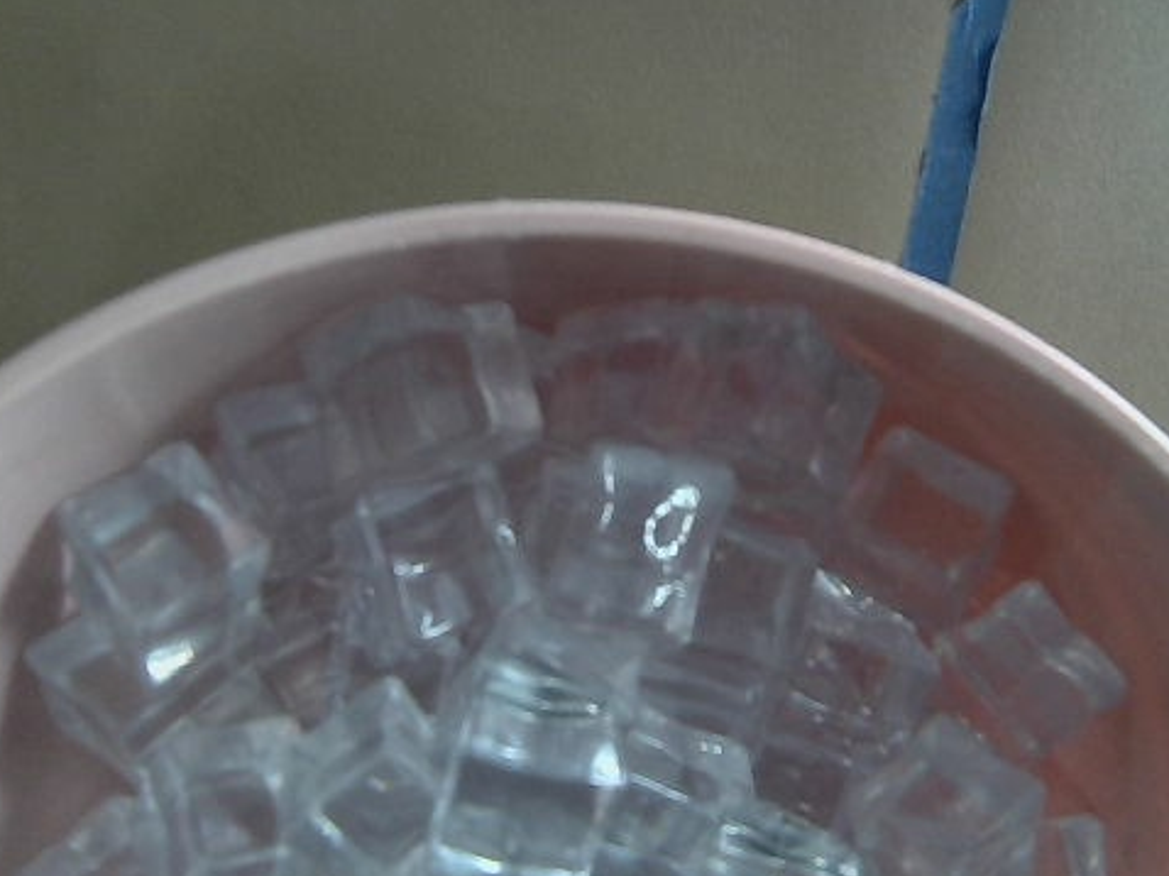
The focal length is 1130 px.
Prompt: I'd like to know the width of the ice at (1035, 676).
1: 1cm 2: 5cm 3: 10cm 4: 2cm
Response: 4

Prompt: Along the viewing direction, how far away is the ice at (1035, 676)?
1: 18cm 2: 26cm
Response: 1

